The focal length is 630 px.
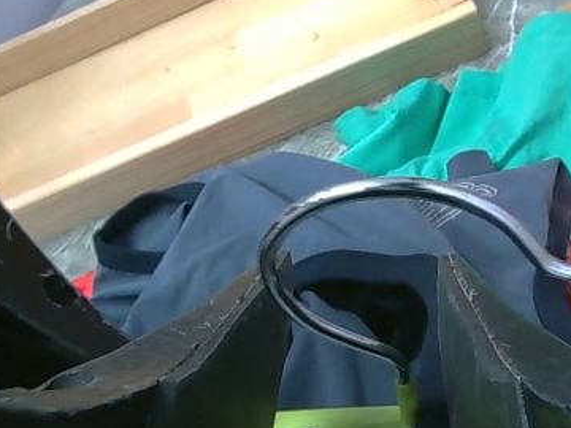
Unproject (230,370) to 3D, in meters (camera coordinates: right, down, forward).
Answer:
(-0.008, 0.024, 0.098)

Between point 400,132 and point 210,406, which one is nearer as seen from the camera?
point 210,406

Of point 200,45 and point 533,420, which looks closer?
point 533,420

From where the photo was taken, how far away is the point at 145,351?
9.2 centimetres

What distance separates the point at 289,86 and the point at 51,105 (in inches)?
12.19

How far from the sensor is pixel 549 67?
400 mm

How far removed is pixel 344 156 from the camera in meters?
0.480

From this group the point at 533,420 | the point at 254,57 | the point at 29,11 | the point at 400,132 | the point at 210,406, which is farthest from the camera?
the point at 29,11

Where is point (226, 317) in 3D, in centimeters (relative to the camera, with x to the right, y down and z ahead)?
(-0.9, 1.7, 10.4)

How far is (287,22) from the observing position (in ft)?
2.044

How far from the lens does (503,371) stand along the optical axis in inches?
2.98

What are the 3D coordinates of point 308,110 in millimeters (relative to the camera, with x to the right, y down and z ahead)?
(21, -89, 535)

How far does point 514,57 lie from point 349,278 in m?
0.255

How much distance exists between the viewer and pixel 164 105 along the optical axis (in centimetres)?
63.1

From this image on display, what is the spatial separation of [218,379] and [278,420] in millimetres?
75

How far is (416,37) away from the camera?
49.0 cm

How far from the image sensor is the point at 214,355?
9.0cm

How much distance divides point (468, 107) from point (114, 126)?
1.158 feet

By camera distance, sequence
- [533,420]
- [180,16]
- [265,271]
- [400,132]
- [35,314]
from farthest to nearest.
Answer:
[180,16] → [400,132] → [35,314] → [265,271] → [533,420]

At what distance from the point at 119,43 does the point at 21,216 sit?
234 mm

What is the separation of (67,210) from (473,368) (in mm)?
538

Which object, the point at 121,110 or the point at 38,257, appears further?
the point at 121,110

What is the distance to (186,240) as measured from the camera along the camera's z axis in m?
0.381
